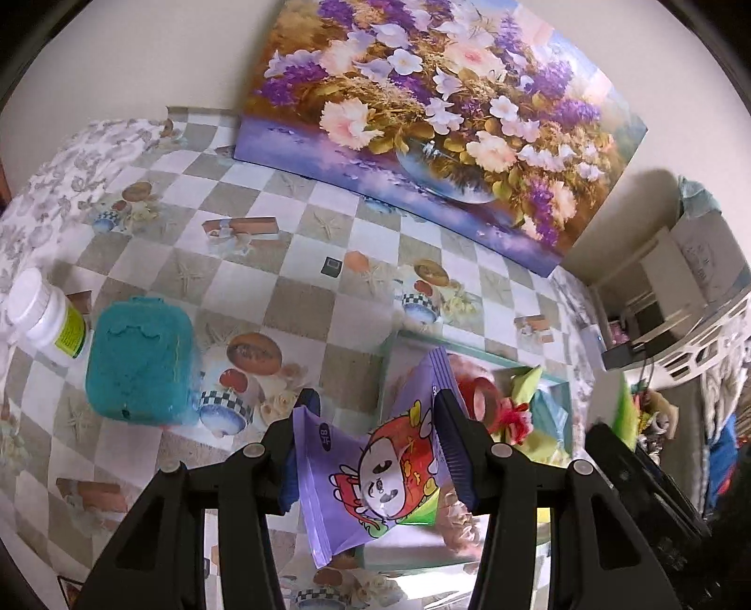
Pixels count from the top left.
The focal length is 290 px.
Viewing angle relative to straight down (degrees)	36
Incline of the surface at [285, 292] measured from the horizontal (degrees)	0
